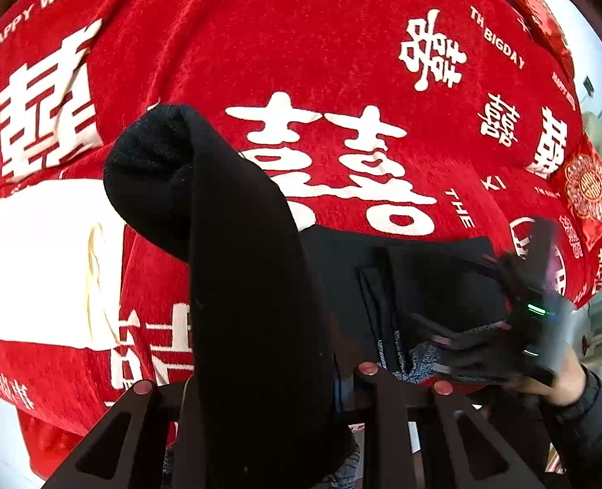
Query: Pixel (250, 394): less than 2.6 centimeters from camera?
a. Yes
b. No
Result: b
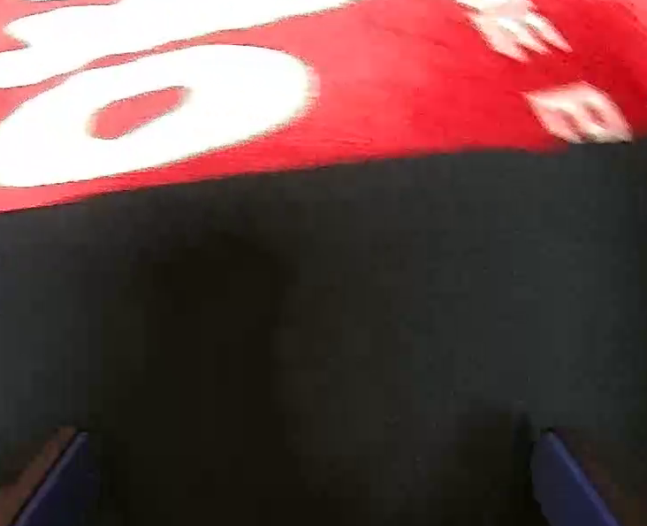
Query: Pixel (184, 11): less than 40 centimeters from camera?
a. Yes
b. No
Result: a
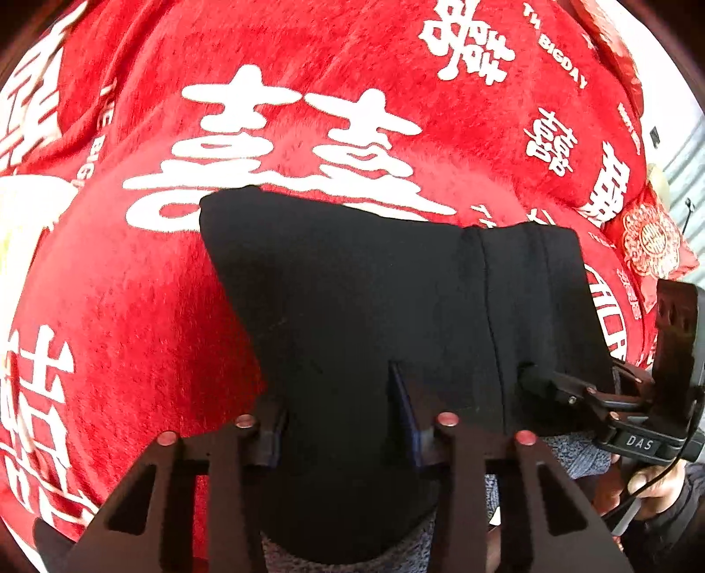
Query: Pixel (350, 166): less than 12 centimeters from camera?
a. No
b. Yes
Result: a
